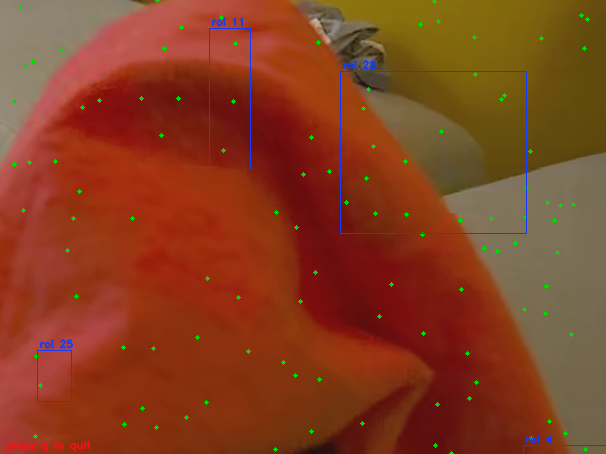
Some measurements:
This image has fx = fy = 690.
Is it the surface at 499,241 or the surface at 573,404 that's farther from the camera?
The surface at 499,241
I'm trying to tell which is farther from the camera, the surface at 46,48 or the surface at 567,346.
The surface at 46,48
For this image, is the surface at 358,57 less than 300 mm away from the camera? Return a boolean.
False
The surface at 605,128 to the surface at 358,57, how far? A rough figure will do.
337 mm
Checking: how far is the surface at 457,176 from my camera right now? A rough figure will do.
804 mm
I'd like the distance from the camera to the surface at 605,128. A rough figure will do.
940 mm
